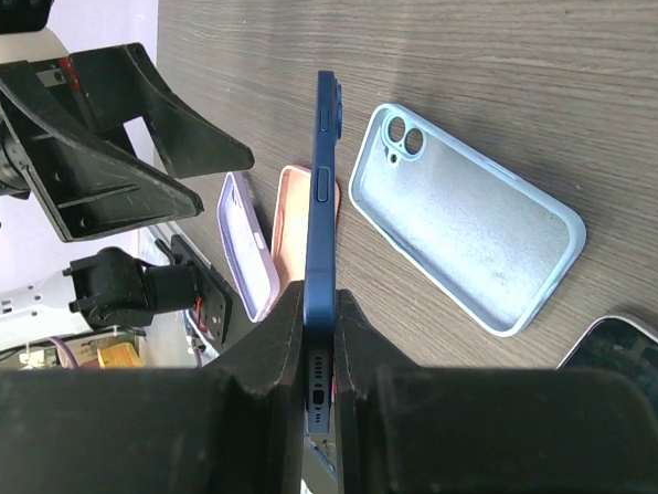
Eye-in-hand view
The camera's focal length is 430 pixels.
distance between the phone @ x=325, y=199 and the spot at x=293, y=400 = 61 millimeters
the phone @ x=325, y=199 z-depth = 127 millimeters
range to the spot at x=425, y=290 = 276 millimeters
